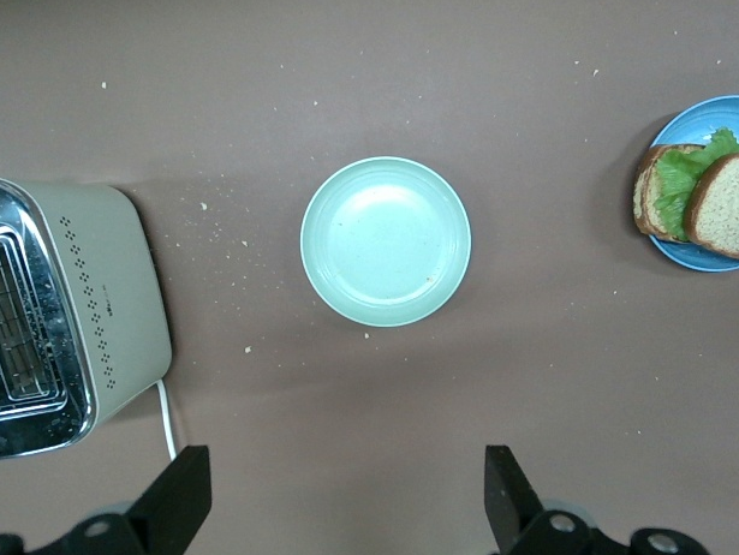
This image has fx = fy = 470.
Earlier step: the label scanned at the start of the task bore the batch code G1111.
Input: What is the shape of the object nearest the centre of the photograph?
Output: Round
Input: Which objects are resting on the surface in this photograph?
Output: A toaster, two plates and a sandwich
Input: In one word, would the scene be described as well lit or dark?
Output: Well-lit
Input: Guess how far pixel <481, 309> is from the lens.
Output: Approximately 22.5 inches.
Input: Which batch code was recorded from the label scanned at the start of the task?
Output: G1111
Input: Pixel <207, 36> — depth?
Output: Approximately 20.9 inches.
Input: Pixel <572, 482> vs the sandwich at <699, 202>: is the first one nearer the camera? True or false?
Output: False.
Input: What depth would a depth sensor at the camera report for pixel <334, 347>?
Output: Approximately 23.0 inches.
